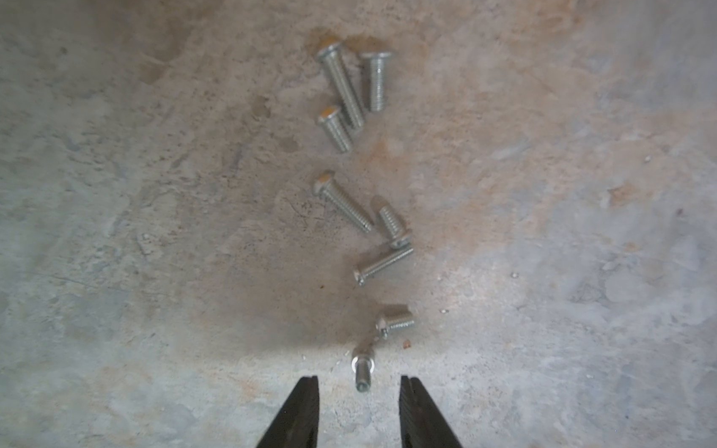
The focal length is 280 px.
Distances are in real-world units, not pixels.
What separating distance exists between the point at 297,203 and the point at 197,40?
5.2cm

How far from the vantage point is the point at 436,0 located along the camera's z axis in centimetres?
7.6

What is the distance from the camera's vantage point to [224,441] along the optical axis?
12.3 centimetres

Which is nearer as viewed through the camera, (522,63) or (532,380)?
(522,63)

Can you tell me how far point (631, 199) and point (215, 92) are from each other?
0.435 feet

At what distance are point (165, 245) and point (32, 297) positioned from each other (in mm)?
58

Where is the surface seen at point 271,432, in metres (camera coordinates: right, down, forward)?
(-0.021, 0.046, 0.068)

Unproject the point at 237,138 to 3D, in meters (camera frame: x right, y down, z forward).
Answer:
(-0.037, -0.025, 0.089)

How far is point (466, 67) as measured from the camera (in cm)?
8.0

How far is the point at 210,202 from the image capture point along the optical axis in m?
0.095

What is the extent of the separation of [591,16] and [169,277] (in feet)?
0.494

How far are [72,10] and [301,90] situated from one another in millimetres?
67

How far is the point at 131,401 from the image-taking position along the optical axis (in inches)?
4.68

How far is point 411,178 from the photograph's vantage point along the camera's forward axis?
0.294ft

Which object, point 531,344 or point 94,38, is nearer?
point 94,38

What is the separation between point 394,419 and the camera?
0.378 ft

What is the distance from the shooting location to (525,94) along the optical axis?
0.082 metres

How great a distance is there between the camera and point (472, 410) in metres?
0.113

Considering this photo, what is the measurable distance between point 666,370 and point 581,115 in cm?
9.8

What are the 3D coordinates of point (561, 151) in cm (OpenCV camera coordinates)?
(6.2, -2.1, 8.5)
